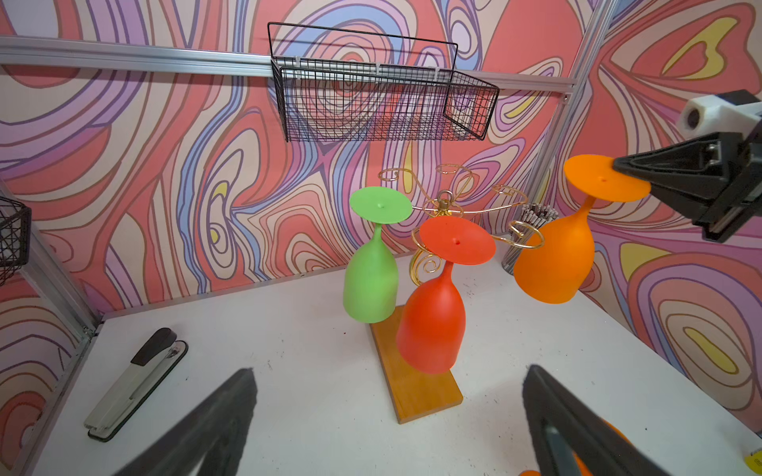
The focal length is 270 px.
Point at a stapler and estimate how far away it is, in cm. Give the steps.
Pixel: (162, 351)
Endpoints: (121, 375), (147, 397)
Span in pixels = √((147 - 121)² + (397 - 375)²) = 34 px
Actual span ≈ 5.4 cm
Distance from the camera = focal length × actual span / span in pixels = 270 × 5.4 / 34 = 42.9 cm
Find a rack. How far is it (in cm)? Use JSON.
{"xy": [339, 100], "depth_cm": 56.0}
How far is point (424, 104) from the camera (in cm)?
63.3
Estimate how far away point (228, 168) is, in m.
0.54
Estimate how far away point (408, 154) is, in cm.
68.9
